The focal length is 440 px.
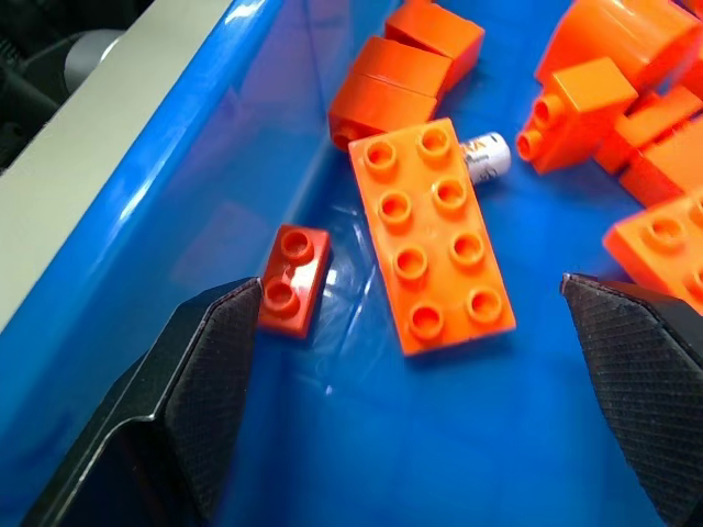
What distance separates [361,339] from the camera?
0.381 ft

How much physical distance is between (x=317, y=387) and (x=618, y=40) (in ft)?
0.434

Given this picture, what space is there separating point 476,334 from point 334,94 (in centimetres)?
8.8

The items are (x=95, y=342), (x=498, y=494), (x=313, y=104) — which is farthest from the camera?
(x=313, y=104)

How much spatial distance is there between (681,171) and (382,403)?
4.18 inches

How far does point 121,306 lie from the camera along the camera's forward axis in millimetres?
76

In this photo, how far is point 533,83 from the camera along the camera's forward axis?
0.156 meters

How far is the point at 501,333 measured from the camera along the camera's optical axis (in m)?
0.114

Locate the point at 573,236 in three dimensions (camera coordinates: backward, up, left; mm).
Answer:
(-128, 8, -67)

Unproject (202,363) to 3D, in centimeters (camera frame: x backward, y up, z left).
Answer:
(-6.7, -1.6, 2.2)

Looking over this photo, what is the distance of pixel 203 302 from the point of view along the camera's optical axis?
0.078m

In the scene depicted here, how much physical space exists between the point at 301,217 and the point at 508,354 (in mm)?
70

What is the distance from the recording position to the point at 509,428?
0.346 ft

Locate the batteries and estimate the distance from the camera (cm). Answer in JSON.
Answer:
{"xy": [484, 155], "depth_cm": 13.0}

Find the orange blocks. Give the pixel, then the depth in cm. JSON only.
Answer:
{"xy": [433, 236], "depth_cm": 11.1}

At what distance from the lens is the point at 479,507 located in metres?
0.099

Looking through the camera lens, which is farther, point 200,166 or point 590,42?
point 590,42

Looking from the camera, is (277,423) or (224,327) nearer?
(224,327)

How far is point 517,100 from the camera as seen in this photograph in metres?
0.153
